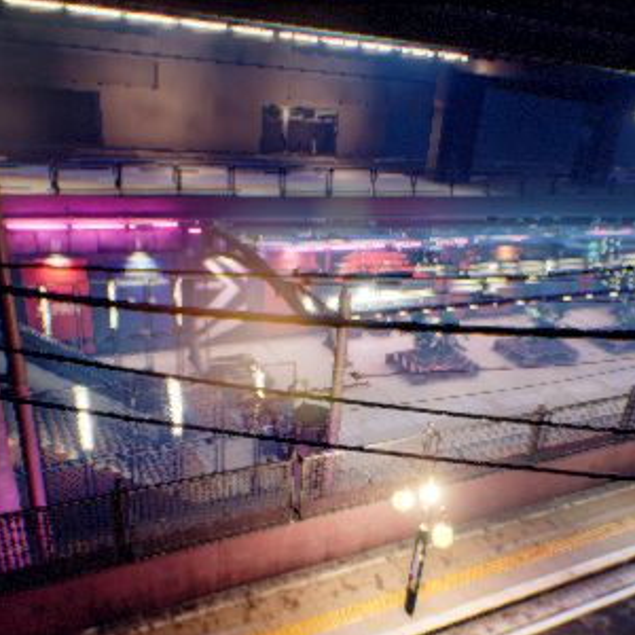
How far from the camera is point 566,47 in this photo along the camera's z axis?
656 inches

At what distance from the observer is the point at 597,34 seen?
54.2 feet

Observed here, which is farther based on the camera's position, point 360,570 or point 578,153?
point 578,153

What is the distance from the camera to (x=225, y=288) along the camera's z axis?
33919mm

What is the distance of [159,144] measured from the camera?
51379 mm

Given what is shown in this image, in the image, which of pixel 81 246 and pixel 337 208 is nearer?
pixel 81 246

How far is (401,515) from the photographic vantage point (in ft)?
37.1

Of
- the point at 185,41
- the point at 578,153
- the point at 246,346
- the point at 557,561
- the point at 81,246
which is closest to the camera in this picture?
the point at 557,561

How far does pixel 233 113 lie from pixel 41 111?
12.7 meters

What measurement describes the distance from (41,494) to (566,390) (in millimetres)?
27964

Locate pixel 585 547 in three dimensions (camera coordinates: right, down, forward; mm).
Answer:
(5014, 4300, 11739)

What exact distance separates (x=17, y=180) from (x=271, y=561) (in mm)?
31215

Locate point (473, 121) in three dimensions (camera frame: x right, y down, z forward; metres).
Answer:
(10.69, -12.62, 47.98)

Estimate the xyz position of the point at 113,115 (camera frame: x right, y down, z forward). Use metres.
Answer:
(-13.31, -12.76, 49.51)

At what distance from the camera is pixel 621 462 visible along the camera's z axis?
45.2 feet

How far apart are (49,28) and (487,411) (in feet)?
118

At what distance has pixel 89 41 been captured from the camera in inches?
1877

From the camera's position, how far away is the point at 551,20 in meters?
16.3

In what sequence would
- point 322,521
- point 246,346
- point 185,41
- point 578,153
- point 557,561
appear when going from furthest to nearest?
point 578,153
point 185,41
point 246,346
point 557,561
point 322,521

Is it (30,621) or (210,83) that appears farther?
(210,83)

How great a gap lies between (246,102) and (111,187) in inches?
745

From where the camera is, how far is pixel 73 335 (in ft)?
103

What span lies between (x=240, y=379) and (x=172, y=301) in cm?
651
